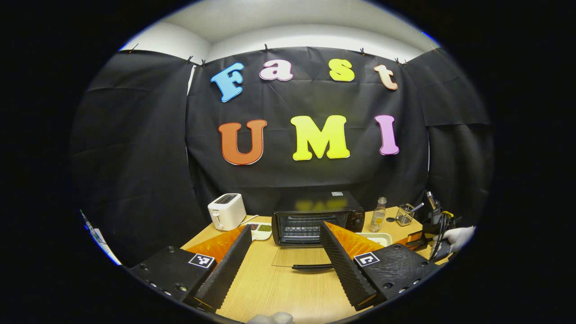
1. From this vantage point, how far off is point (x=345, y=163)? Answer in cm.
79.3cm
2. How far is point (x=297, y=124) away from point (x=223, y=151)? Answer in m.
0.480m
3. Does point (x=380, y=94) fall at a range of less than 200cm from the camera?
yes
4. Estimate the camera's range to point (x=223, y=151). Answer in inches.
32.0in
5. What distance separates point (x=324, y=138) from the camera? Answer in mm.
803mm
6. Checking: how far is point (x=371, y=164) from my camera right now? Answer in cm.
77.1cm
